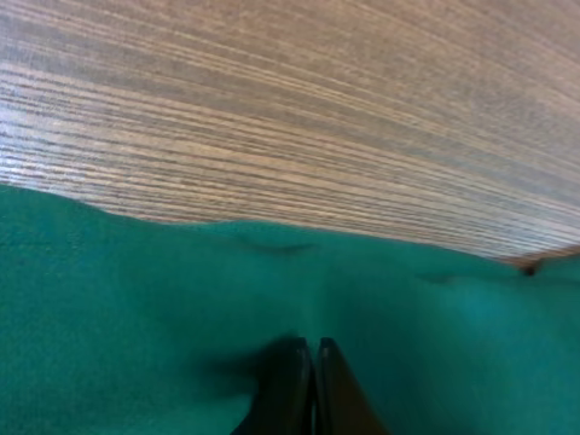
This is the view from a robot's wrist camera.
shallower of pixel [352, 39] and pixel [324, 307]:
Pixel [324, 307]
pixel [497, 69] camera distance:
195 mm
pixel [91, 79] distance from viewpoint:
124 mm
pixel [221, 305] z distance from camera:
121 mm
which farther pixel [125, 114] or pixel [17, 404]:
Pixel [125, 114]
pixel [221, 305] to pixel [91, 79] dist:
80 mm
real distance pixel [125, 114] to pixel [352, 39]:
96 mm
